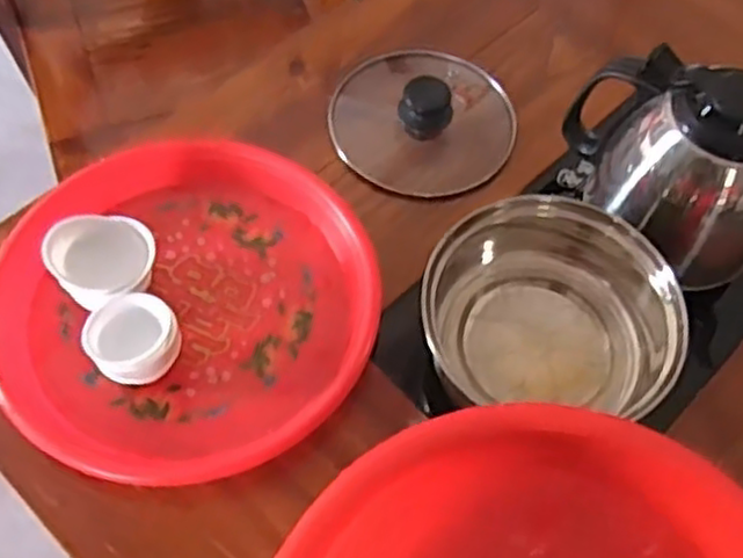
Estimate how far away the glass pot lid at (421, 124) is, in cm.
67.8
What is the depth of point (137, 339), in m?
0.516
